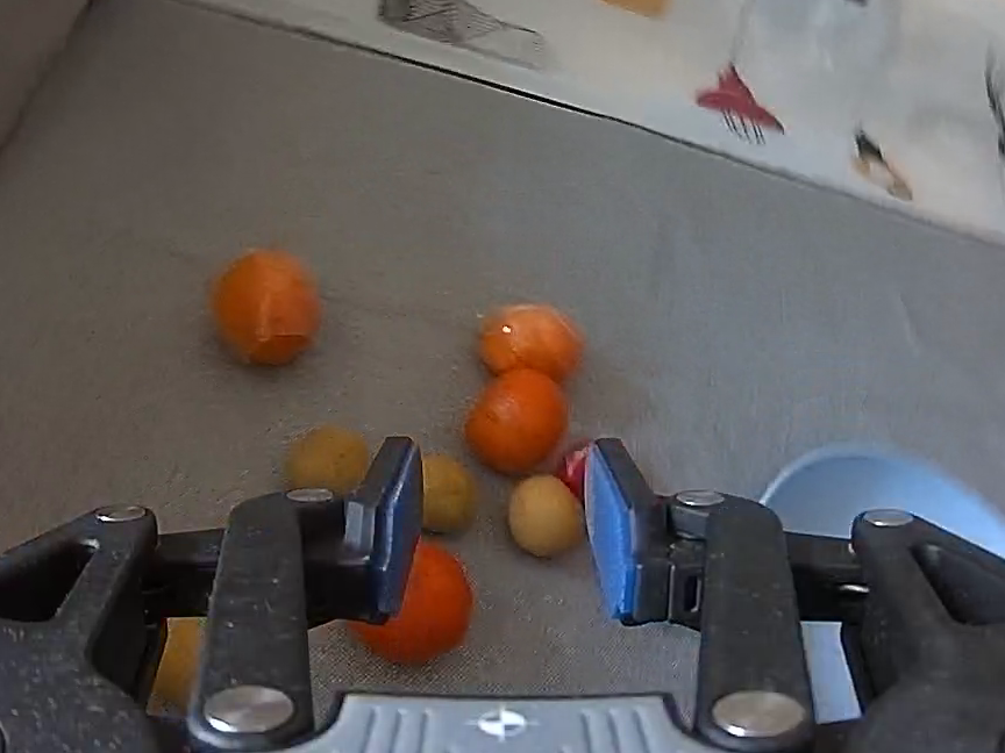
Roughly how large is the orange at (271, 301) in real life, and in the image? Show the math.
True size ~ 4.0 cm
Edge pixels: (228, 345), (305, 268)
Apparent size = sqrt((305 - 228)**2 + (345 - 268)**2) = 109 px
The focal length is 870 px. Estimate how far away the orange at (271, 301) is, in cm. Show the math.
Depth = focal length * true size / apparent size = 870 * 4.0 / 109 = 31.9 cm
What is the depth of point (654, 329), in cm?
41.5
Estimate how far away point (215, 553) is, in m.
0.09
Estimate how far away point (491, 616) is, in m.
0.27
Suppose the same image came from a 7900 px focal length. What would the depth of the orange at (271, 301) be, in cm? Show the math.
Depth = focal length * true size / apparent size = 7900 * 4.0 / 109 = 289.9 cm
